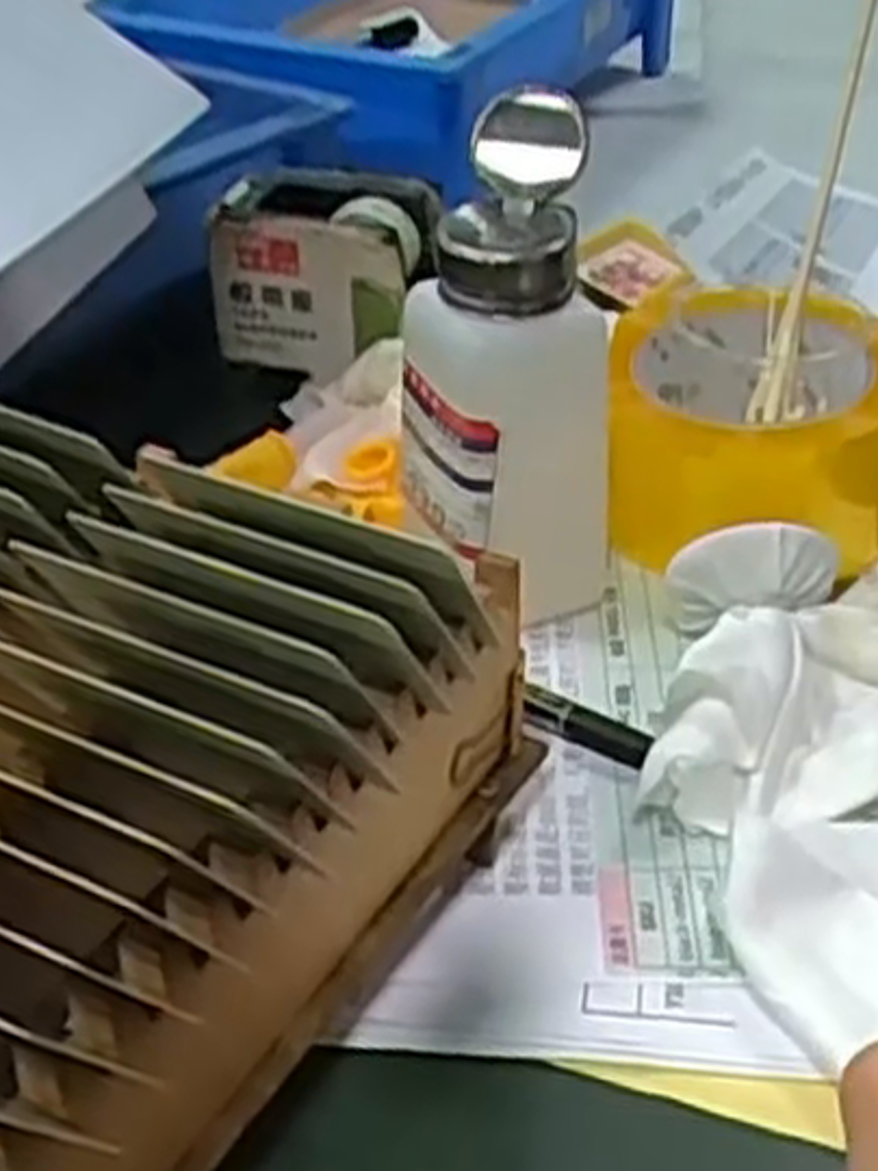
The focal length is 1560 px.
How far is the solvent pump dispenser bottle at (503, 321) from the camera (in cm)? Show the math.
Opposite edges: (526, 87), (523, 623)
True size ≈ 15.7 cm
Size in the image = sqrt((526 - 523)^2 + (623 - 87)^2) = 536 px
Distance from the camera = focal length * true size / size in the image = 1560 * 15.7 / 536 = 45.7 cm
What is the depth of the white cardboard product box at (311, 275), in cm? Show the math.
Opposite edges: (209, 271), (432, 271)
True size ≈ 8.3 cm
Size in the image = 432 - 209 = 223 px
Distance from the camera = focal length * true size / size in the image = 1560 * 8.3 / 223 = 58.1 cm
